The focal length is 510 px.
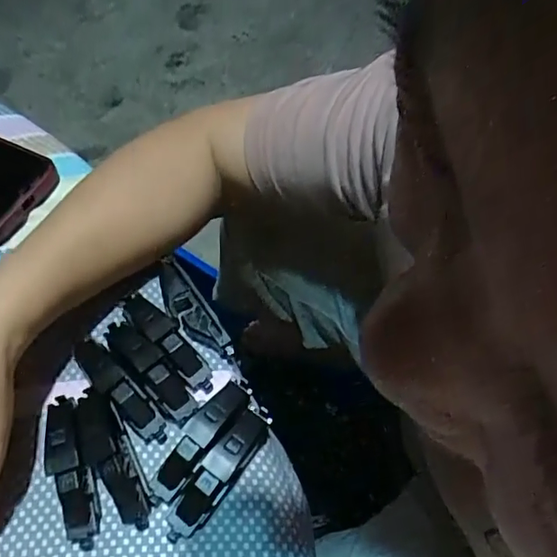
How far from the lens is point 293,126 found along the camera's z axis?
0.320 meters

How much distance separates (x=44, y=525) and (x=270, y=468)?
0.414ft

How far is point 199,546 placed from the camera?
0.890 feet

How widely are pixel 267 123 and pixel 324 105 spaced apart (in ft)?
0.132

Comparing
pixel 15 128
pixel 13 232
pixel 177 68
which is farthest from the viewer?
pixel 177 68

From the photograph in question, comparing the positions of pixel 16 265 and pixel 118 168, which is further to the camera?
pixel 118 168

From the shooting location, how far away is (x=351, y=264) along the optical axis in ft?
1.530

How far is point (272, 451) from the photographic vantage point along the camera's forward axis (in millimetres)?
297

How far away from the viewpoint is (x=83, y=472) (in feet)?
0.918

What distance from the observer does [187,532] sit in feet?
0.882

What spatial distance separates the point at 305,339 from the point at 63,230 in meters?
0.293

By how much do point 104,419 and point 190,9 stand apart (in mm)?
1980

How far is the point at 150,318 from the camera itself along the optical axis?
0.309 meters

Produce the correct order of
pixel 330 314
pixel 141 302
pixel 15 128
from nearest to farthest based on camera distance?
pixel 141 302 < pixel 15 128 < pixel 330 314

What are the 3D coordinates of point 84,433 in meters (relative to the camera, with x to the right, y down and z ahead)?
(-0.110, 0.088, 0.288)

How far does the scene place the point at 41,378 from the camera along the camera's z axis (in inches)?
19.62

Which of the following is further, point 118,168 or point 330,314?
point 330,314

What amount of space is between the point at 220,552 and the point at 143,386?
9.8cm

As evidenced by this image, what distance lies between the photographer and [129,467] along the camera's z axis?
28.4 cm

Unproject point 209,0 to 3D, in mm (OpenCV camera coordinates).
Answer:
(-261, -1052, 1935)

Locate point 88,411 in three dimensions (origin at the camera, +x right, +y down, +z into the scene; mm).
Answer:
(-108, 75, 289)

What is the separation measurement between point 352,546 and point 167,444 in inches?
7.04

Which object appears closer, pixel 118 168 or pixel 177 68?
pixel 118 168
